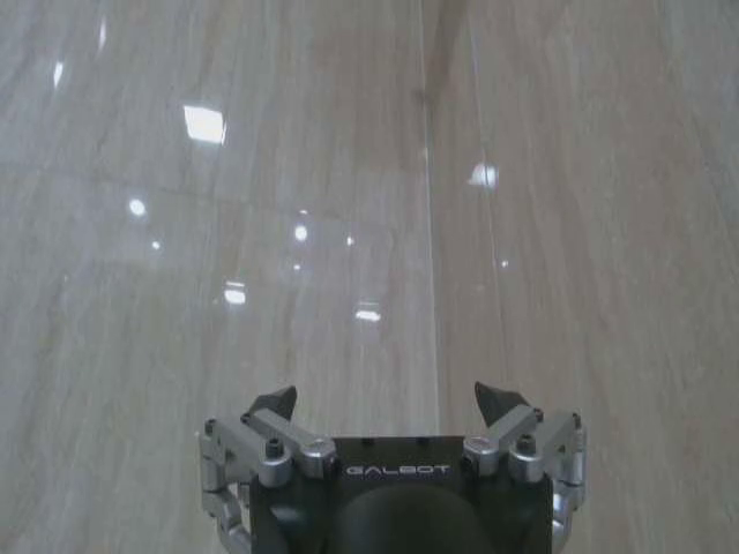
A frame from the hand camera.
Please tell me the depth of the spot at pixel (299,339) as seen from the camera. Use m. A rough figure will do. Approx. 0.73 m.
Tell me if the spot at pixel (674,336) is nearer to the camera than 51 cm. Yes.
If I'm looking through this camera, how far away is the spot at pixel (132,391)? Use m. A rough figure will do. Approx. 0.63 m.
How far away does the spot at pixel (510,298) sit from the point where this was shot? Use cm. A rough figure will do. Approx. 55 cm.
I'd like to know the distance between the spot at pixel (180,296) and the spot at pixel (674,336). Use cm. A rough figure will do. Approx. 73 cm.
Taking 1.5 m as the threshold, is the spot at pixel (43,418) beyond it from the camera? No.
